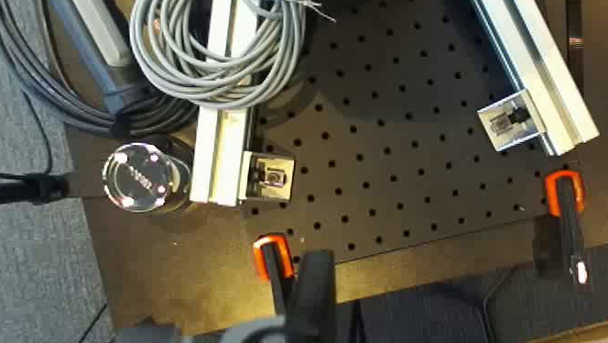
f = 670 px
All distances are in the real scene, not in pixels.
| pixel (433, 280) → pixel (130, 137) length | 11.6 inches |
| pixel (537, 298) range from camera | 54.1 inches |
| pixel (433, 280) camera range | 23.9 inches |
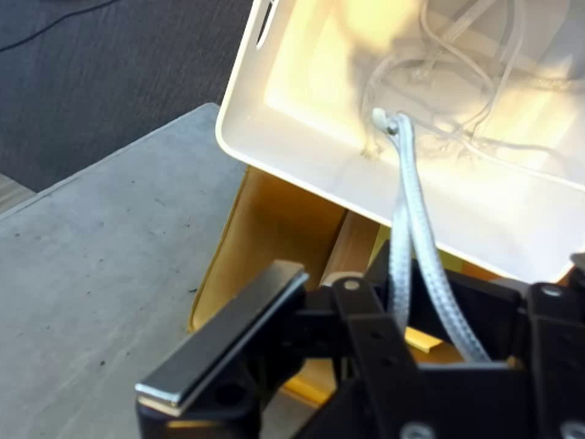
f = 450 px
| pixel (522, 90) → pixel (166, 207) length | 23.2 inches |
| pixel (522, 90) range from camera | 20.3 inches |
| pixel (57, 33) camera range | 52.4 inches |
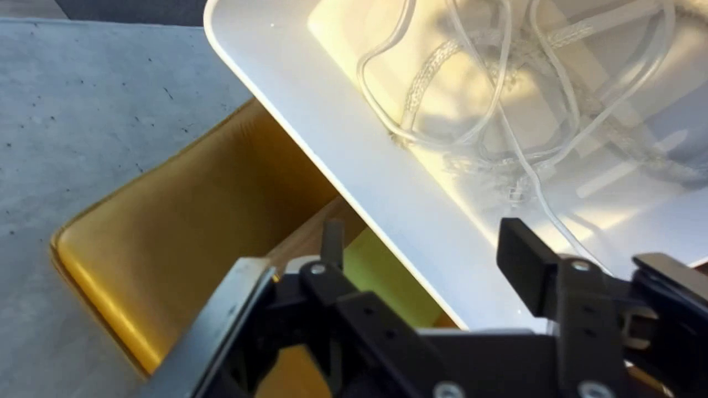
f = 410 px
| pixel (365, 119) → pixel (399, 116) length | 1.7 inches |
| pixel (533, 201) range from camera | 16.3 inches |
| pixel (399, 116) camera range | 16.5 inches |
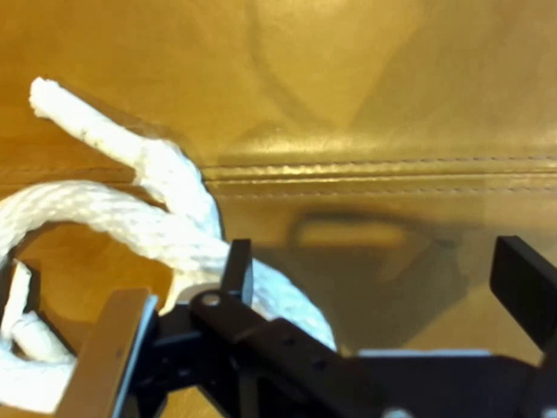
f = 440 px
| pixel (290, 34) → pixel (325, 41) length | 0.6 inches |
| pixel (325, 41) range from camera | 6.9 inches |
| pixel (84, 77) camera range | 7.4 inches |
